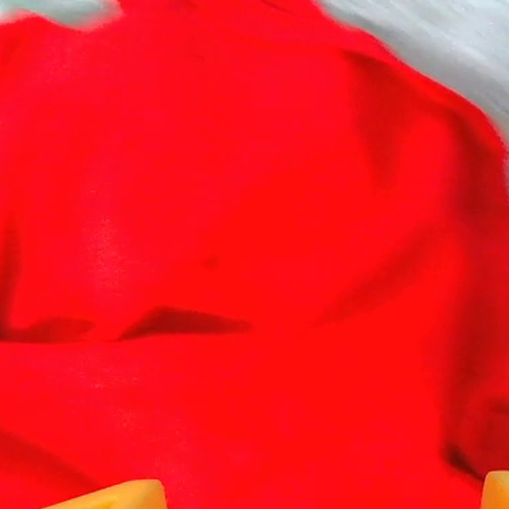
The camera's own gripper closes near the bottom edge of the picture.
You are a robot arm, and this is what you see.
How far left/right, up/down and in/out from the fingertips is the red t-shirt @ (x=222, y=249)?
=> Left by 39 mm / up by 1 mm / forward by 131 mm.
